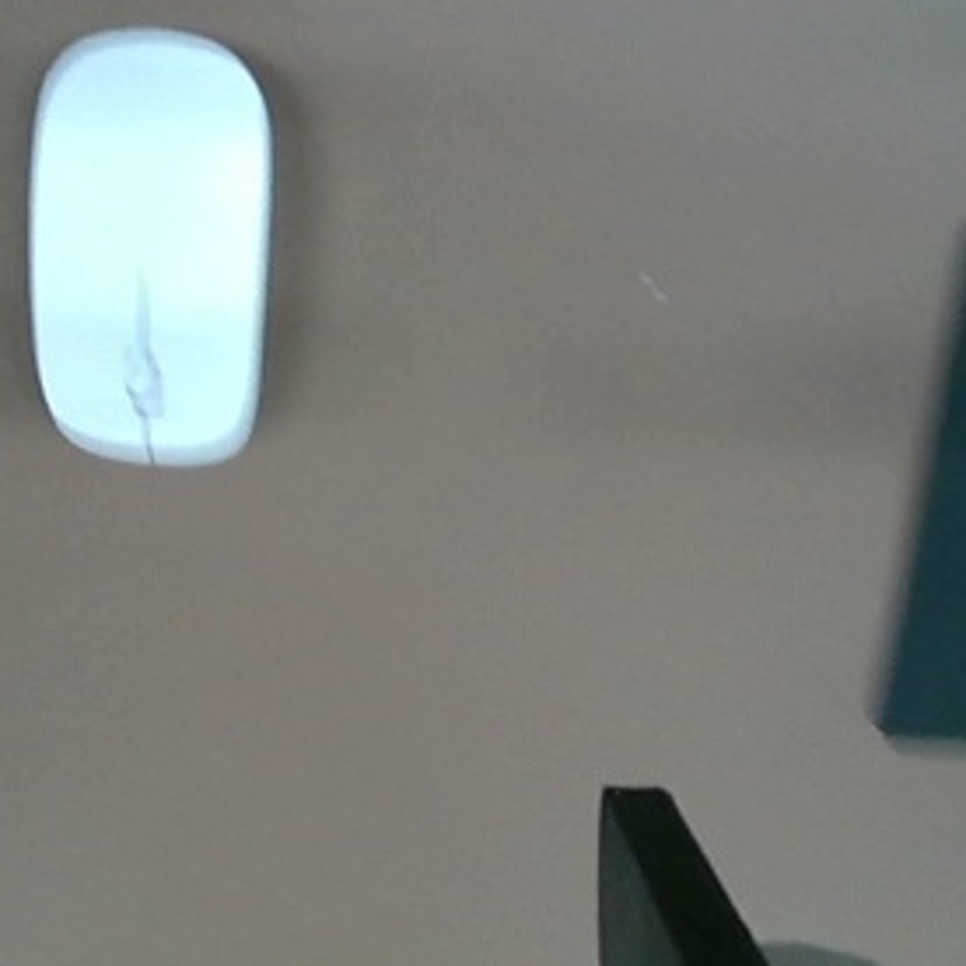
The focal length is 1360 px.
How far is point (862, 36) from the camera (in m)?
0.326
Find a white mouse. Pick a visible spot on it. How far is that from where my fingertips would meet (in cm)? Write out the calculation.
Where the fingertips would meet: pixel (205, 818), depth ≈ 16.4 cm
White mouse: pixel (152, 134), depth ≈ 33.4 cm
Ahead = object depth − fingertip depth = 33.4 − 16.4 = 17.0 cm
Right of the fingertips ≈ -2.4 cm
Down from the fingertips ≈ -10.4 cm
Total distance = √(ahead² + right² + down²) = √(17.0² + (-2.4)² + (-10.4)²) = 20.1 cm
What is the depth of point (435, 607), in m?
0.388
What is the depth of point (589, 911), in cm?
42.3
